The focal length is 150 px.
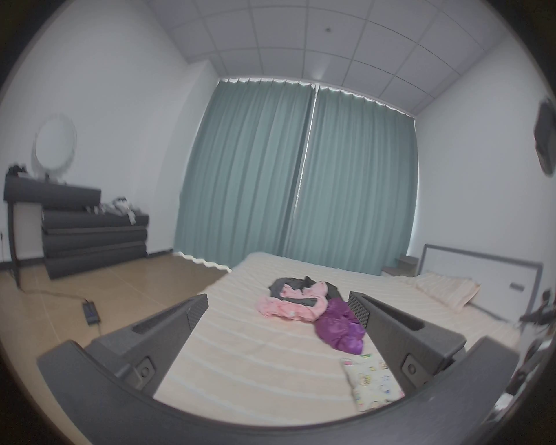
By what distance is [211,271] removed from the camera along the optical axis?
1.747 m

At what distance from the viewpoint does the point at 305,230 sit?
1.780m

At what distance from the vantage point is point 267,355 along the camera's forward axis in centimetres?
34.3

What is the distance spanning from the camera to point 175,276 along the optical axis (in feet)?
4.366

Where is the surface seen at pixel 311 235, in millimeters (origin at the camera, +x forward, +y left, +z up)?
(1776, -404, -151)

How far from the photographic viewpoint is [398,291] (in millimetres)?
959

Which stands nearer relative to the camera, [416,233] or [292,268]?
[292,268]

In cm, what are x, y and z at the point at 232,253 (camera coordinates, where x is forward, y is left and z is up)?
(185.3, 57.8, -39.3)

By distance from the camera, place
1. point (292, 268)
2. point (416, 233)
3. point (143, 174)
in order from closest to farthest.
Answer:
point (292, 268) < point (143, 174) < point (416, 233)

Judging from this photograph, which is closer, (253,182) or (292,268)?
(292,268)

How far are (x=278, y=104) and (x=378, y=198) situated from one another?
1870 millimetres

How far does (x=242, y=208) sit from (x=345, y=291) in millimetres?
1439

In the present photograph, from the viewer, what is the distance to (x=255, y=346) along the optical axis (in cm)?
37.0

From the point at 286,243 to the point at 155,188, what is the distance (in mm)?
1708

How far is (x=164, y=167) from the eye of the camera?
1.495m

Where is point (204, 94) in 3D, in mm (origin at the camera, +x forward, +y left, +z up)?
(1693, 1091, 1922)

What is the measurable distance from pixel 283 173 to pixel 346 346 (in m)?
1.741

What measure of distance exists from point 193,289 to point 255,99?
8.289 ft

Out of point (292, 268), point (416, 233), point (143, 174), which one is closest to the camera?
point (292, 268)

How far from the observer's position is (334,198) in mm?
1749

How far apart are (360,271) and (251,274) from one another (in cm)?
150.3

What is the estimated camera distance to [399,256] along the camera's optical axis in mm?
1728
